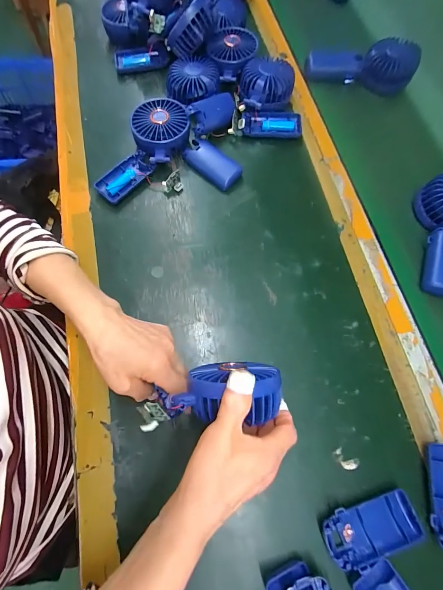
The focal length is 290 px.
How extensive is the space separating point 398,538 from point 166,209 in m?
0.462

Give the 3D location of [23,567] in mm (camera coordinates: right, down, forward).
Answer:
(-232, 318, 313)

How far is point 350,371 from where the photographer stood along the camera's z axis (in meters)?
0.359

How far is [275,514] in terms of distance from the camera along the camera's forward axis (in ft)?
1.021

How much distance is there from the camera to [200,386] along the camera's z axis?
24.6 centimetres

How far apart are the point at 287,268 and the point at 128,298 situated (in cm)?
21.6

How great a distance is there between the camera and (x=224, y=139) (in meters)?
0.467

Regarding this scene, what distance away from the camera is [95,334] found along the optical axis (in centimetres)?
25.3

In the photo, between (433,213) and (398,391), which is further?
(433,213)

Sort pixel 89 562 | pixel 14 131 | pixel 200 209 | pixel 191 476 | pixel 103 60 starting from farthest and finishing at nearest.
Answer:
pixel 14 131 → pixel 103 60 → pixel 200 209 → pixel 89 562 → pixel 191 476

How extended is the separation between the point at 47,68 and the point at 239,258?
1.216m

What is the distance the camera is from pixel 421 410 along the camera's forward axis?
1.143ft

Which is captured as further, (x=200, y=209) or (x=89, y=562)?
(x=200, y=209)

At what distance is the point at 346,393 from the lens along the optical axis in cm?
35.0

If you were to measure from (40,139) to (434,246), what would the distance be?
1307 millimetres

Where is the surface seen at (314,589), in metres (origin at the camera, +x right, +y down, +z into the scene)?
(0.084, 0.273, 0.274)

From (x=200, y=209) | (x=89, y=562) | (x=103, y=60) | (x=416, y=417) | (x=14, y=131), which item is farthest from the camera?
(x=14, y=131)

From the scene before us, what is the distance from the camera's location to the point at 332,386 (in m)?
0.350

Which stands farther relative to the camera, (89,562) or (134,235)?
(134,235)

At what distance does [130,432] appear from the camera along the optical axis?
12.21 inches

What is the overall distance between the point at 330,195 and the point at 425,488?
0.379 metres

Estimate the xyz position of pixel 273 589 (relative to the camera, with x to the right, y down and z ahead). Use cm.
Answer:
(4.7, 27.6, 27.3)

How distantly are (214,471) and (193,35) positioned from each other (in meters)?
0.593
